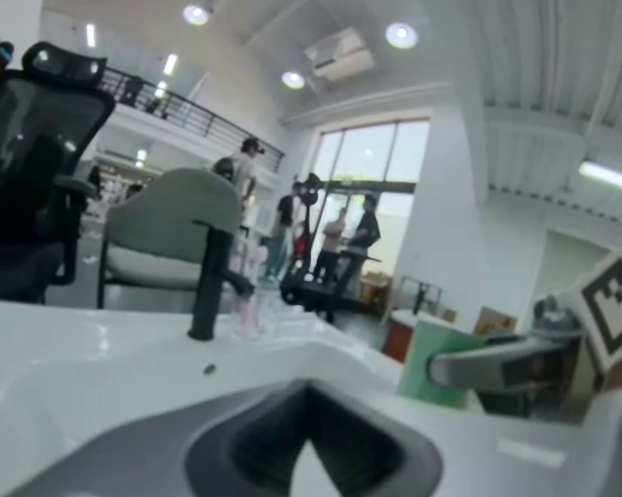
Identify whichever of the spot at pixel 490,227 and the spot at pixel 395,226 lies farther from the camera. Answer: the spot at pixel 395,226
What's the camera's distance to the spot at pixel 219,95 in cm? Answer: 469 cm
If you measured straight from the spot at pixel 361,138 to the spot at pixel 175,124 with a ruler, what would you get in cm? Answer: 452 cm
i need the depth for the spot at pixel 154,169
Answer in cm. Answer: 432 cm
I want the one farther from the camera, the spot at pixel 175,124 or the spot at pixel 361,138. Answer: the spot at pixel 361,138
Give me the depth of the spot at pixel 389,145. Answer in cm. Answer: 477 cm
